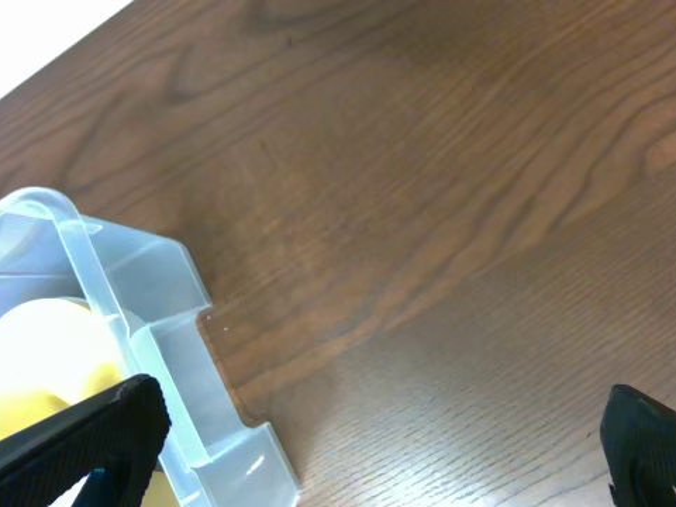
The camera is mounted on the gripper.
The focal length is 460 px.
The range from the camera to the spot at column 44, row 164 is 42.2 cm.
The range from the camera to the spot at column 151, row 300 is 32.9 cm.
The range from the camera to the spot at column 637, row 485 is 8.3 cm.
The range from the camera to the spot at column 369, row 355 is 34.8 cm.
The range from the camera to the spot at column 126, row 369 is 24.6 cm.
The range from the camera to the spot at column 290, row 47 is 37.0 cm.
